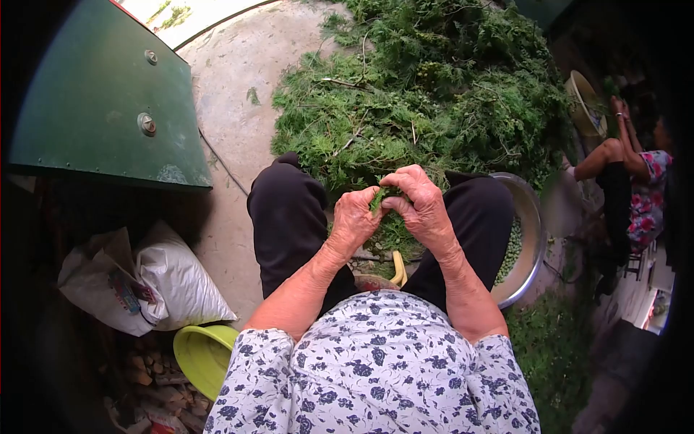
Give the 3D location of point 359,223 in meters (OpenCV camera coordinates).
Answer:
(0.023, 0.010, 0.305)

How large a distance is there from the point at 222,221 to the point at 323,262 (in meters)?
0.67

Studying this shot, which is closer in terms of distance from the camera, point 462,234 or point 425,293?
point 462,234

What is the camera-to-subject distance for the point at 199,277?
0.69m

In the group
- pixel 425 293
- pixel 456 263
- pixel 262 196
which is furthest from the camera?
pixel 425 293

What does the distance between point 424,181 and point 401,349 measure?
21.7 centimetres

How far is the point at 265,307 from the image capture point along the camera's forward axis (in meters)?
0.29

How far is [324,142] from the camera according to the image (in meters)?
0.62

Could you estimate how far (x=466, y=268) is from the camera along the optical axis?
0.28 m

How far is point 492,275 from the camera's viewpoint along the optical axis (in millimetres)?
311

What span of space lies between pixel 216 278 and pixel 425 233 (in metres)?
0.87

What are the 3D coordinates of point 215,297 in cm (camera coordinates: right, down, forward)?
(-50.5, 32.6, 74.0)

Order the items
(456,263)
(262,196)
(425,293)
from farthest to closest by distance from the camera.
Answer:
(425,293) > (262,196) > (456,263)

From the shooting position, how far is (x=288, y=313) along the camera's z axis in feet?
0.94

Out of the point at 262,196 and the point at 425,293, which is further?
the point at 425,293

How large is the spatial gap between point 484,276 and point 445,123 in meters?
0.60

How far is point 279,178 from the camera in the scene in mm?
317

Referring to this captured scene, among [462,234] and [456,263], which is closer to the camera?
[456,263]

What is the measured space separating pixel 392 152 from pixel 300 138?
0.29 metres

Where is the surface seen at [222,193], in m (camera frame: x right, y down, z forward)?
(-0.484, -0.091, 0.798)

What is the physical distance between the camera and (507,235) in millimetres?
303

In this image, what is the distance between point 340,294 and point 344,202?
15.7 cm

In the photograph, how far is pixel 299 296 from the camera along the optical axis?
0.972 feet
